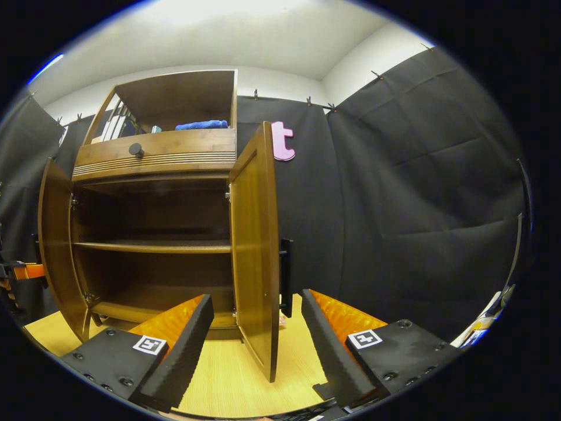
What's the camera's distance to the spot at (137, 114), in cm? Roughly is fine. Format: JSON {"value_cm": 67}
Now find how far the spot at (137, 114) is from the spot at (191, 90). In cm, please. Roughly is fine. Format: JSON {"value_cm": 37}
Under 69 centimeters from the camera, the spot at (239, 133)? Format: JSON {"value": false}
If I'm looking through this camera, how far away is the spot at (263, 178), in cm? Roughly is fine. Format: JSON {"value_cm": 23}
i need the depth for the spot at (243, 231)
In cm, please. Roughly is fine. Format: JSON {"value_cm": 34}
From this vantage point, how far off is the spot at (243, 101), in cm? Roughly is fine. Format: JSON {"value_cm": 101}
